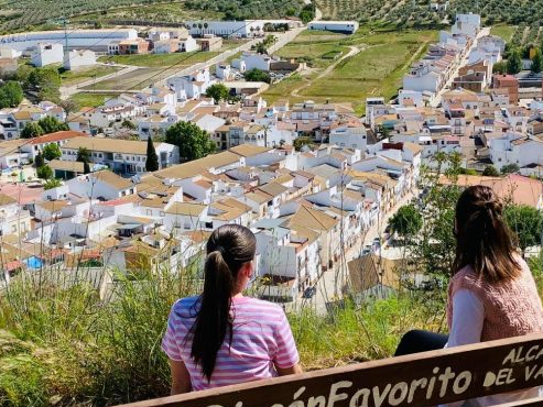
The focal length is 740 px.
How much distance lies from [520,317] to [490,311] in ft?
0.28

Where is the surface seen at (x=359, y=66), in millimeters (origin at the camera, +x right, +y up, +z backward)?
(6720, 10359, -56354)

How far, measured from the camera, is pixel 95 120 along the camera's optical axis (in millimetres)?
46056

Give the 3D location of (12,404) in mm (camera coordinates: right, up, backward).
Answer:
(-933, -727, -2677)

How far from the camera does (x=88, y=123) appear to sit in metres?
46.1

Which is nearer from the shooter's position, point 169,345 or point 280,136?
point 169,345

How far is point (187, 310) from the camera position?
6.11 feet

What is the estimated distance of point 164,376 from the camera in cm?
270

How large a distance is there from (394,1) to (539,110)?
41.5 m

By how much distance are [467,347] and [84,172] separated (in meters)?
36.6

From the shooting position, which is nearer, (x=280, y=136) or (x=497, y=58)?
(x=280, y=136)

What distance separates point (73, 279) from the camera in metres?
3.32

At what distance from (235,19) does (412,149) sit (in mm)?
48312

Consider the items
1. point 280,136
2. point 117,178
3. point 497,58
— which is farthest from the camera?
point 497,58

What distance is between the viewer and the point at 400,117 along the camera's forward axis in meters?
39.4

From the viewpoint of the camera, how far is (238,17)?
7761cm

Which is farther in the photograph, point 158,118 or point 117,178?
point 158,118

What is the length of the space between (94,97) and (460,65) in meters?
28.2

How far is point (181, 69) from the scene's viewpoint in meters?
62.9

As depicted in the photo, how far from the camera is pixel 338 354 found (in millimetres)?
3058

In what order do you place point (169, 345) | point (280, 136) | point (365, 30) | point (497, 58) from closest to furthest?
1. point (169, 345)
2. point (280, 136)
3. point (497, 58)
4. point (365, 30)

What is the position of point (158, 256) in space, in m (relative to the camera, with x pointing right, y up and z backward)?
(-0.50, -0.24, -3.26)

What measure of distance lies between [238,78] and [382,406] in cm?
5825
